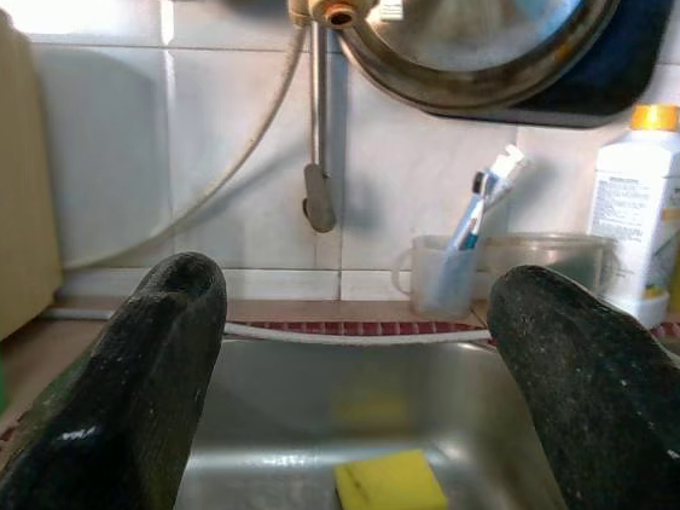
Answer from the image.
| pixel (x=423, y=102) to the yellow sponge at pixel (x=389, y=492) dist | 14.7 inches. |
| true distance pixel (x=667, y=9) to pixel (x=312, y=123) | 14.0 inches. |
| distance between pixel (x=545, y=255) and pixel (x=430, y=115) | 7.4 inches. |
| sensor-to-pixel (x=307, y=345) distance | 19.0 inches. |
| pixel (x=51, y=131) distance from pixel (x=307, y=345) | 13.5 inches. |
